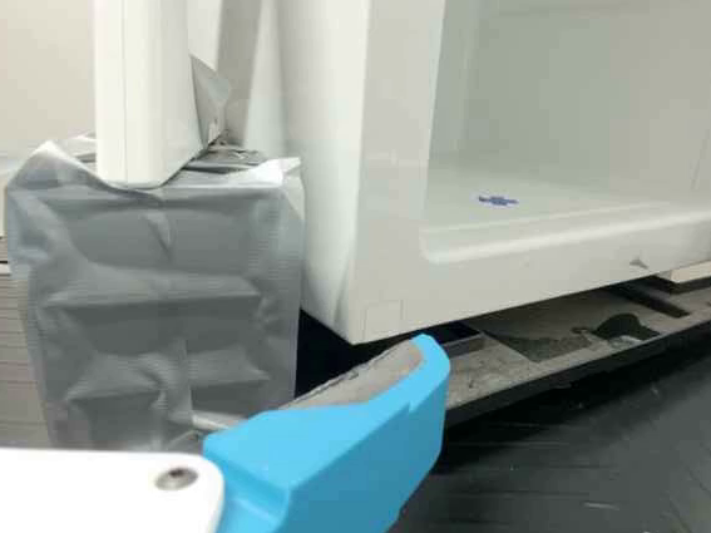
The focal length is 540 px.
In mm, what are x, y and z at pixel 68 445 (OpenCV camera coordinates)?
(-106, 67, 203)

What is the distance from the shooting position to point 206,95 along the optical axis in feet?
0.778

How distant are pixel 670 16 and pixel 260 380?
0.338 metres

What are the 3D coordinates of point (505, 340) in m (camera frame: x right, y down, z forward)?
(0.079, 0.039, 0.288)

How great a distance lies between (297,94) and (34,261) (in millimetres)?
122

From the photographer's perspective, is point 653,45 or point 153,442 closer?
point 153,442

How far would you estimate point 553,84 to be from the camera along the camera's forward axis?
418 millimetres

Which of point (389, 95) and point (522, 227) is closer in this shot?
point (389, 95)

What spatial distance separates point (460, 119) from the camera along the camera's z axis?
19.40 inches

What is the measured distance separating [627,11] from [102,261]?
1.199 feet

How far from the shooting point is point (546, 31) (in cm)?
42.1

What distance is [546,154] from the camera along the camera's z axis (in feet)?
1.396

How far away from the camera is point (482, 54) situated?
1.546 ft

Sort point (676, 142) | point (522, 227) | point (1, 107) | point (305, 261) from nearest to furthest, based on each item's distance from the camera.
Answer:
point (305, 261), point (522, 227), point (676, 142), point (1, 107)

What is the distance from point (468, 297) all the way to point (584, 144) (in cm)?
21.2

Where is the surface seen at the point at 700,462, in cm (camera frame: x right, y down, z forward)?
(15.1, 8.6, 24.1)

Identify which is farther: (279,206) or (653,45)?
(653,45)

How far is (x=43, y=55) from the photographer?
2.608ft

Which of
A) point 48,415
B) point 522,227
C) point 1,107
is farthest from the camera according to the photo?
point 1,107

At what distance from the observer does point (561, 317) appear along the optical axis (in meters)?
0.315

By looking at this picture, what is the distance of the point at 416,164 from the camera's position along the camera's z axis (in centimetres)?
21.8

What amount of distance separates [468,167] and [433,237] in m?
0.232

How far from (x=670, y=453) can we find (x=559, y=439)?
0.156 feet
